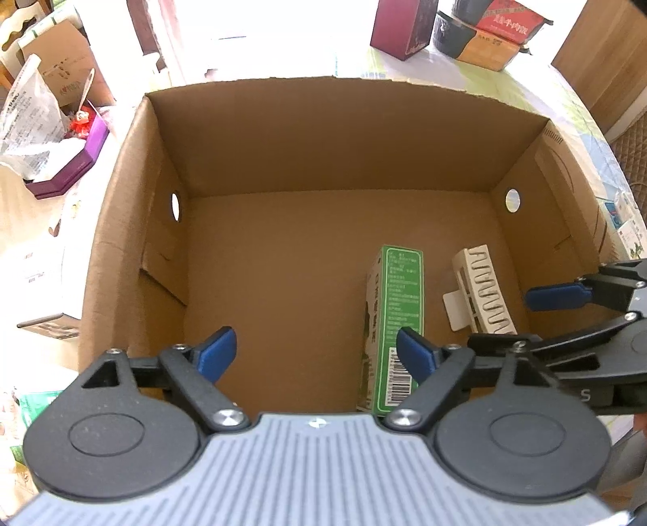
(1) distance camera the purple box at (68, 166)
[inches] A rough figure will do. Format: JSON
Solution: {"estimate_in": 22}
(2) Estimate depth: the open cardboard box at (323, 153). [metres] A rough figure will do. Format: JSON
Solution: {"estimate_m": 0.24}
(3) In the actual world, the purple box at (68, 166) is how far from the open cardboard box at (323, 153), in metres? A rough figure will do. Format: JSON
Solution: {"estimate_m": 0.73}
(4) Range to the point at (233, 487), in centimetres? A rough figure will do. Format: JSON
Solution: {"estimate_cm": 4}
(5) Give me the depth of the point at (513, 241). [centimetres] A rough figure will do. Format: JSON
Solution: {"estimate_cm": 27}
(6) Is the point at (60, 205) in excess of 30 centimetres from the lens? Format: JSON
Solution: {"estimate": true}
